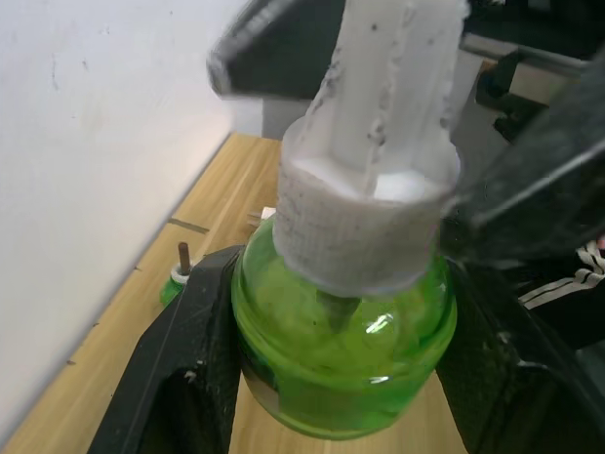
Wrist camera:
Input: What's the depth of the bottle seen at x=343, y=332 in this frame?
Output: 6.0 centimetres
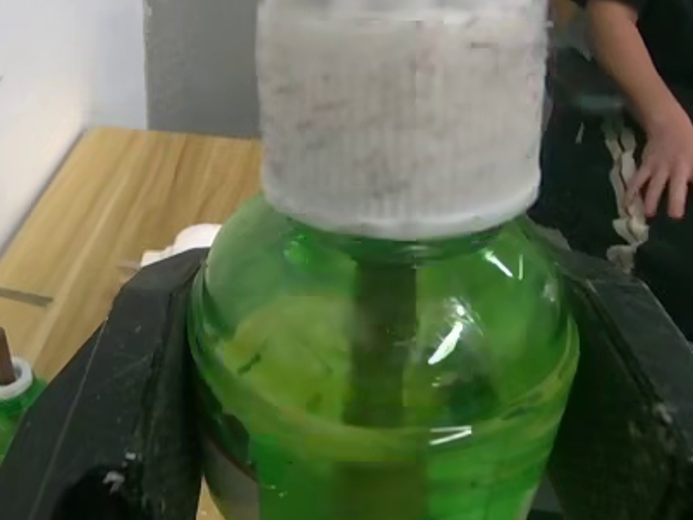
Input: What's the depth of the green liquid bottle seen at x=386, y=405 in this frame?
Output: 6.5 centimetres
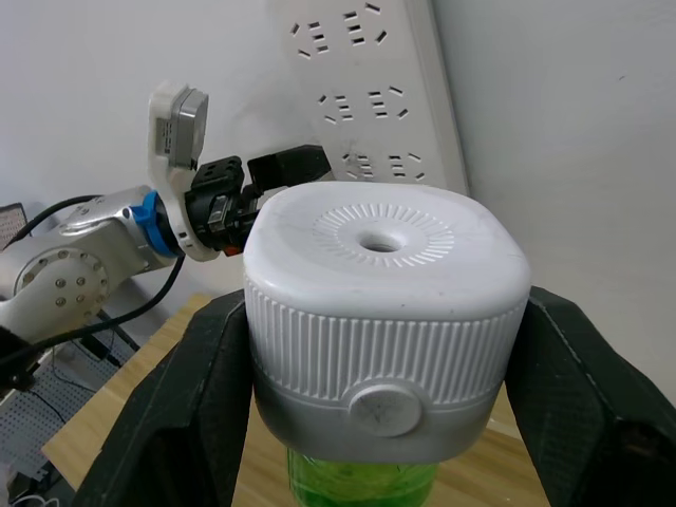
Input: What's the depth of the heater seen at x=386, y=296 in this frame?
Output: 6.6 centimetres
